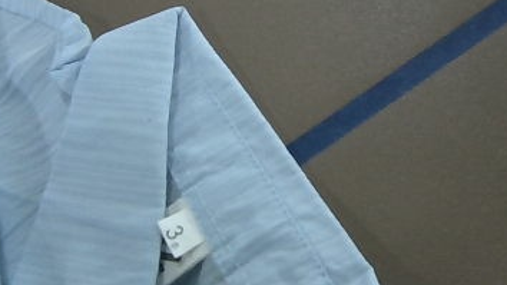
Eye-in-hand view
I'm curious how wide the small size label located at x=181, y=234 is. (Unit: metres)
The breadth of the small size label located at x=181, y=234 is about 0.012 m.
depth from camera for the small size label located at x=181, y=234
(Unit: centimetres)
The range from the camera to the small size label located at x=181, y=234 is 22.4 cm.
